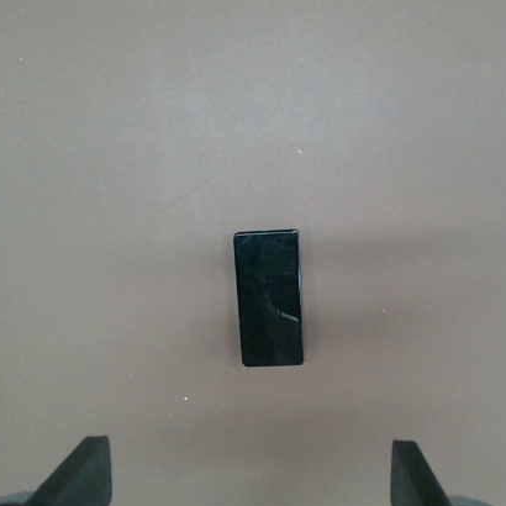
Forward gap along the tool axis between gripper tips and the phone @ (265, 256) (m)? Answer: 0.370 meters.
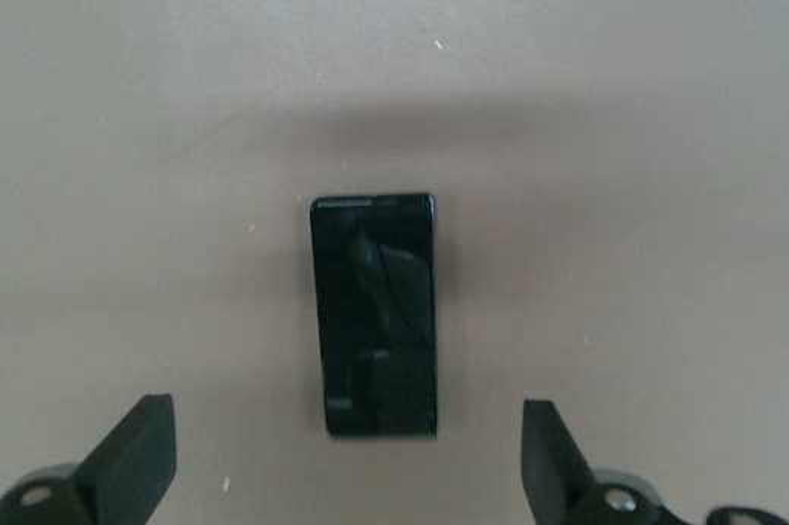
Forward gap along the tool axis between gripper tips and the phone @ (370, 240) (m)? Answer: 0.178 meters.
